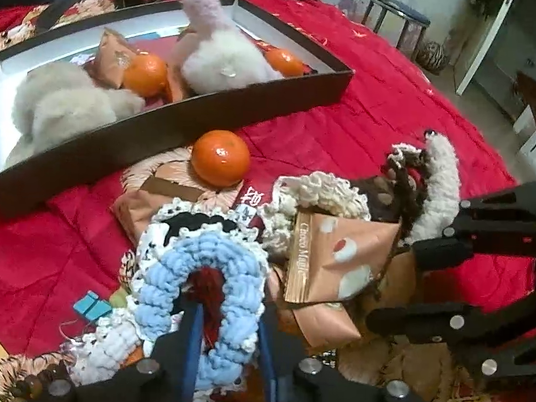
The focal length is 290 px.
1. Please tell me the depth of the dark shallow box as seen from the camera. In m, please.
~0.174 metres.
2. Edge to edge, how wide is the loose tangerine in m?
~0.036 metres.
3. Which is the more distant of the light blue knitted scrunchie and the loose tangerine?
The loose tangerine.
